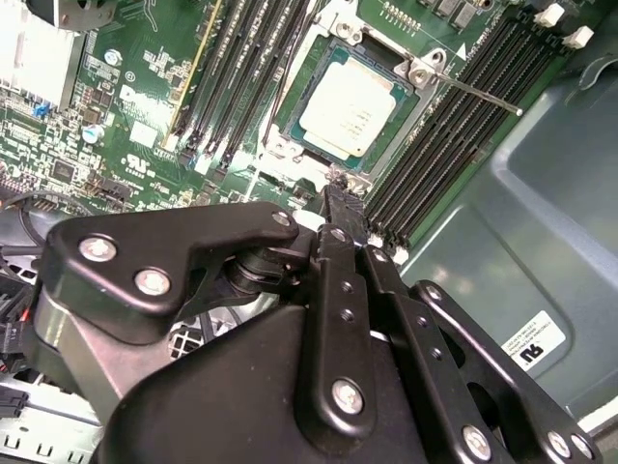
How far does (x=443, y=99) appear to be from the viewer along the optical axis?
21.2 centimetres

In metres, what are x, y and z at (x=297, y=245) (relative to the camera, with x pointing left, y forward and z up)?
(0.003, 0.121, -0.005)

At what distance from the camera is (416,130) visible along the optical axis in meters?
0.221

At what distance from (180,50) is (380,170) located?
0.424 ft

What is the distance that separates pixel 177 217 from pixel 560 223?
16.5 cm

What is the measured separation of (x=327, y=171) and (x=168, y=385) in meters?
0.181

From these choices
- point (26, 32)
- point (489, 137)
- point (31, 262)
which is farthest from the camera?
point (31, 262)

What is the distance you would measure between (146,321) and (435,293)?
0.090 m

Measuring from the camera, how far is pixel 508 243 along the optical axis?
0.192m

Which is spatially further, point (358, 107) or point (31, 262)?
point (31, 262)

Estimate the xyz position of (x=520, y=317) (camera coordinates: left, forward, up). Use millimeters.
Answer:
(-94, 167, -39)

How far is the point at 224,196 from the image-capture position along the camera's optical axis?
0.241m

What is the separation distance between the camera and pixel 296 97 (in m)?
0.208

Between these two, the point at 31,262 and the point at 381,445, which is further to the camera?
the point at 31,262

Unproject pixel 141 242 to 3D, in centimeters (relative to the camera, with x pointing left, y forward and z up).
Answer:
(3.4, 7.9, -0.3)

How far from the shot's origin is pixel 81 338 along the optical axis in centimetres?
6.6

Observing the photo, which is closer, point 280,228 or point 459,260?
point 280,228

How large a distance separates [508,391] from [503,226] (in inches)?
4.85

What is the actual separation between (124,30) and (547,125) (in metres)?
0.228

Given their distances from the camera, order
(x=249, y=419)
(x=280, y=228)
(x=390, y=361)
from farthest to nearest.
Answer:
(x=280, y=228)
(x=390, y=361)
(x=249, y=419)

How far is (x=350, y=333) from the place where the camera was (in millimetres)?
81

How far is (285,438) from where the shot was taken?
0.197ft

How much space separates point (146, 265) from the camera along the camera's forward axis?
0.241 ft
